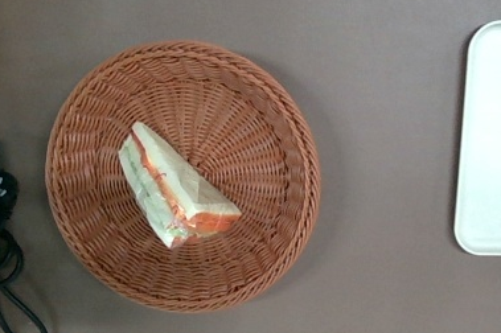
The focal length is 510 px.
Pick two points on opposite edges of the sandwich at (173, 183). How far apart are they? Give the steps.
Physical size ≈ 7.2 cm
Opposite edges: (145, 215), (191, 165)
Size in the image = sqrt((191 - 145)^2 + (215 - 165)^2) = 68 px
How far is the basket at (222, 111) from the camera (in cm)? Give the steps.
Physical size ≈ 28.8 cm
Opposite edges: (46, 176), (319, 176)
Size in the image = 319 - 46 = 273 px
Distance = focal length * physical size / size in the image = 510 * 28.8 / 273 = 53.8 cm
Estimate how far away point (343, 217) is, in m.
0.607
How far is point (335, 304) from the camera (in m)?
0.631
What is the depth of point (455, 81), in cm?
57.2
